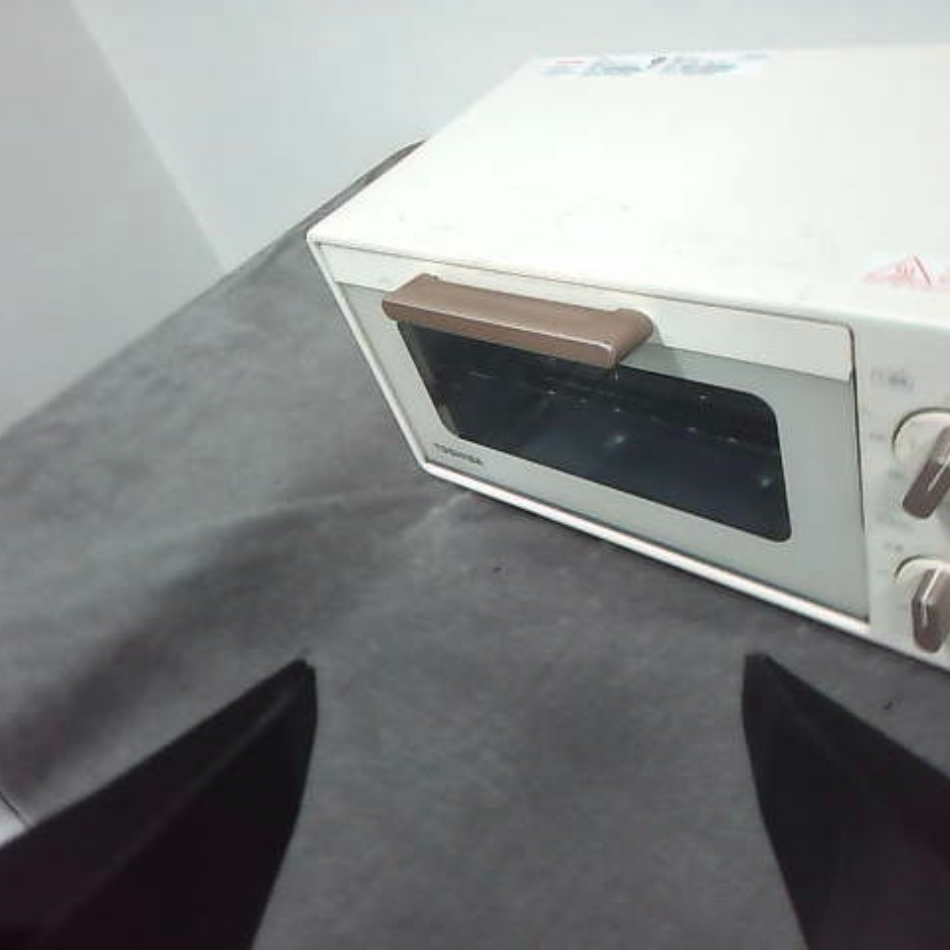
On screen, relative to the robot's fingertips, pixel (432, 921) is lower.
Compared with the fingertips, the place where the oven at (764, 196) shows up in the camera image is higher.
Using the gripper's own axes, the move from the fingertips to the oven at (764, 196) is 3.8 in right, 1.8 in up and 10.6 in forward.
